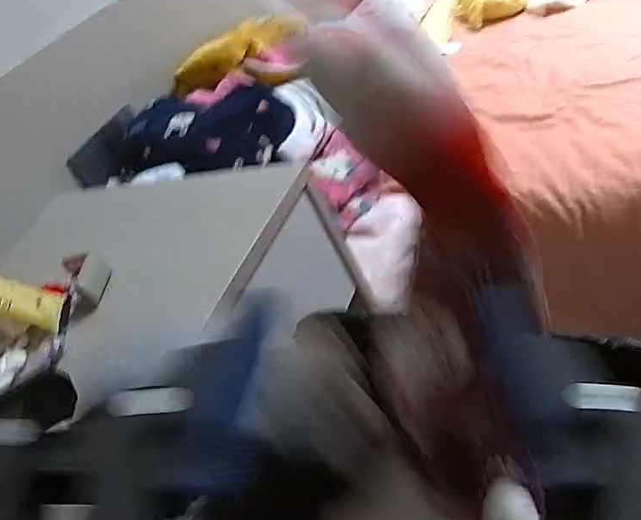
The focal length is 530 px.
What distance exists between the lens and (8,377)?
0.446m

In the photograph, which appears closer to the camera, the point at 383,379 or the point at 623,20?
the point at 383,379

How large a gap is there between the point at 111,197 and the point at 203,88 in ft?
1.159

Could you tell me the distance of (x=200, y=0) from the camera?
1.047 m

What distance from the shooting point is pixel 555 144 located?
0.840 m

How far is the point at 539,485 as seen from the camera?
6.8cm

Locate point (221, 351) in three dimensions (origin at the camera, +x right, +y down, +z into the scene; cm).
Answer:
(-1.9, 1.8, 10.0)

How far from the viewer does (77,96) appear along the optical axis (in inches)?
31.84

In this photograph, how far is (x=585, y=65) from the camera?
975mm

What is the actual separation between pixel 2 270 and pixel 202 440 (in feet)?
2.446

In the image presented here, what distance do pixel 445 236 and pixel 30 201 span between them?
0.803m

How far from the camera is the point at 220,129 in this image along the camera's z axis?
73.1 cm

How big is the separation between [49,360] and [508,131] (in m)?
0.850

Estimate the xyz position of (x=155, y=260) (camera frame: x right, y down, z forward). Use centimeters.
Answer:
(-16.4, 0.4, 50.7)

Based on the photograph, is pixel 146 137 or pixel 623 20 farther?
pixel 623 20

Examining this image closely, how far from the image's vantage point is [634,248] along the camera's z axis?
74.1 cm

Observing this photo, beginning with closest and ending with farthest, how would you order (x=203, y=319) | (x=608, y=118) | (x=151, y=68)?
(x=203, y=319), (x=608, y=118), (x=151, y=68)

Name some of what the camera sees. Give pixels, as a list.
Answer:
- red plaid sock [448,277]
